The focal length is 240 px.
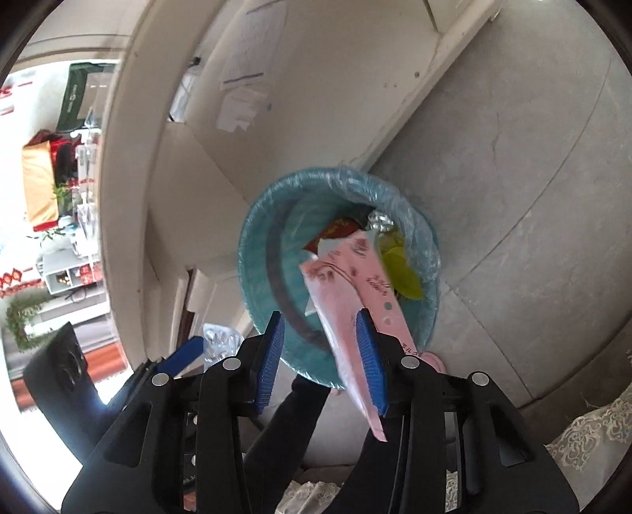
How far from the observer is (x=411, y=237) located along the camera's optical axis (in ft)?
0.605

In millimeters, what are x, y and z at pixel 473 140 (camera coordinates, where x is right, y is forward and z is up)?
(263, 314, 198)

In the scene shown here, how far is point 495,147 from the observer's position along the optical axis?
29.5cm

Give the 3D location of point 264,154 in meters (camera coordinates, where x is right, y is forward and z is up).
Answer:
(-0.110, 0.460, 0.210)

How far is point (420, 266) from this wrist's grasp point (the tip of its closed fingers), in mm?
103

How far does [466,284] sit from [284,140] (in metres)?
0.429

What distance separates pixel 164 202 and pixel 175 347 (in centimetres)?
31.3

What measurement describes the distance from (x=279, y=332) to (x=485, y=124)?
0.441 meters

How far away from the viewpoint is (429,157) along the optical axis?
364 millimetres

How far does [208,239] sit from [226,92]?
42.3cm

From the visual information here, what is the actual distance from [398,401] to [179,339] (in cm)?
53.8

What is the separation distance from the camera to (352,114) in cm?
34.4

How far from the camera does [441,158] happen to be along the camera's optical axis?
13.91 inches

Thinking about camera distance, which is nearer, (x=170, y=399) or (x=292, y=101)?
(x=170, y=399)

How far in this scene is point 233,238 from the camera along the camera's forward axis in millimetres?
423

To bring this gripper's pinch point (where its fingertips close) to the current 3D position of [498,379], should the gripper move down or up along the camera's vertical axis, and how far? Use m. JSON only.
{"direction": "down", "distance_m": 0.220}

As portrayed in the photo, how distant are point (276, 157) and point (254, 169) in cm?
6.6

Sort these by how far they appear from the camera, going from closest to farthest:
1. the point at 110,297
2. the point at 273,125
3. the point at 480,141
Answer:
the point at 110,297
the point at 480,141
the point at 273,125

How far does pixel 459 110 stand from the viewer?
0.312 m

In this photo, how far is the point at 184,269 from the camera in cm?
31.5

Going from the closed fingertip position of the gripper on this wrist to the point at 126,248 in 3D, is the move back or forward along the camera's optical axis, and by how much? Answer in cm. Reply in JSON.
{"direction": "forward", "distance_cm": 3.4}

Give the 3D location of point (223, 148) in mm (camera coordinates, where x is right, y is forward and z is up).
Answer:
(-234, 530, 270)

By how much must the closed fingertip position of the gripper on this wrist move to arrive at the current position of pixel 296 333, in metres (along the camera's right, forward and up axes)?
(-0.032, 0.198, -0.069)

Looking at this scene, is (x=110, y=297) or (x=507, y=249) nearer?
(x=110, y=297)

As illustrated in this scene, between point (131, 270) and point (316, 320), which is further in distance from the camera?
point (316, 320)

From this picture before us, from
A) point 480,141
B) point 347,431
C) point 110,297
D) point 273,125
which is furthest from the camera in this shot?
point 347,431

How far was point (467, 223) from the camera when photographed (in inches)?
13.92
